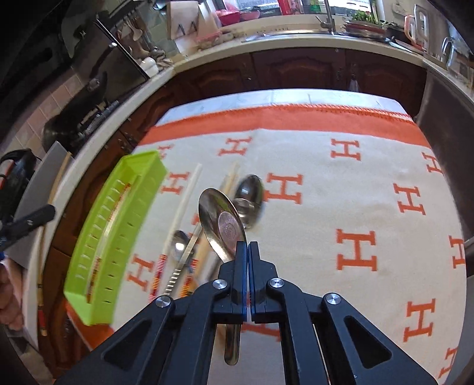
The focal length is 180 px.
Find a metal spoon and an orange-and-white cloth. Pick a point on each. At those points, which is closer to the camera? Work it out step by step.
Metal spoon: pixel (249, 193), depth: about 20.3 cm
Orange-and-white cloth: pixel (359, 219), depth: about 17.3 cm
Comparison: 17.3 < 20.3
Closer: orange-and-white cloth
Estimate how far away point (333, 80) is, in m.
0.53
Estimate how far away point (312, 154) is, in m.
0.24
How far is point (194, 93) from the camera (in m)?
0.72
